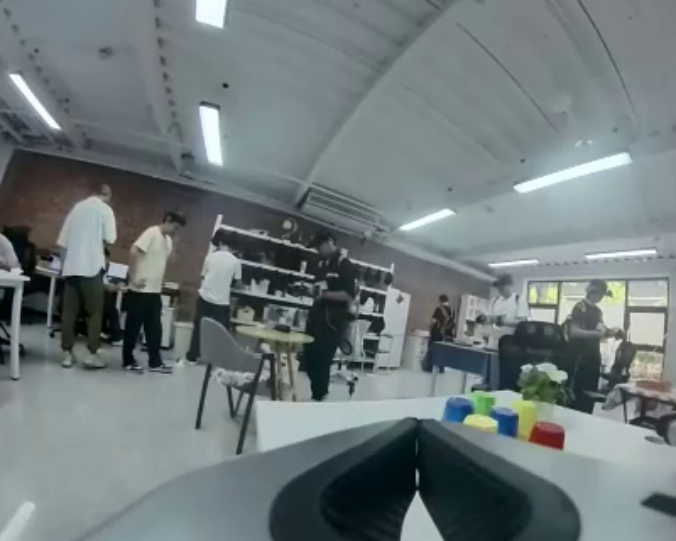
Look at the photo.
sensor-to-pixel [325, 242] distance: 8 feet
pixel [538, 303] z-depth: 14 feet
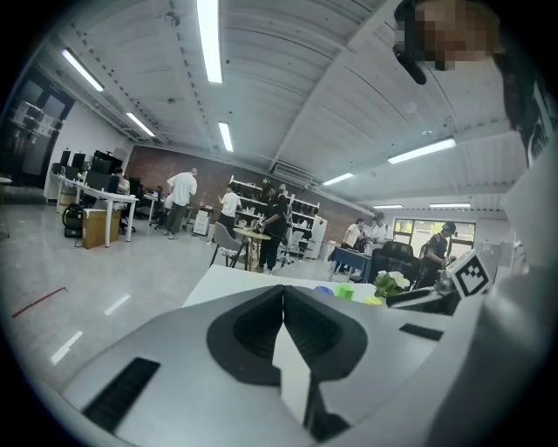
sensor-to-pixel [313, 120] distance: 7 feet
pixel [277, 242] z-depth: 7 feet
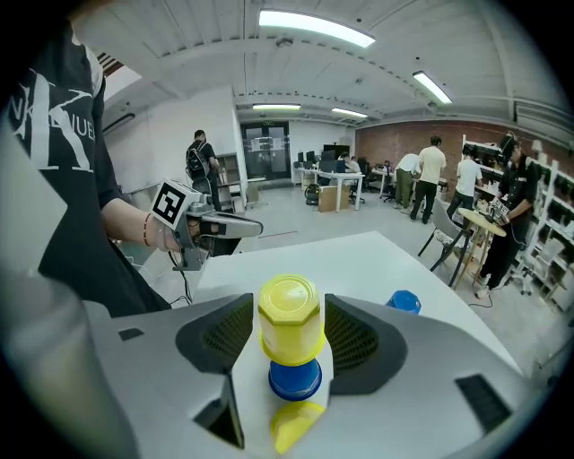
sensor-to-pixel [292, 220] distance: 8 feet
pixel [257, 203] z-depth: 12 feet
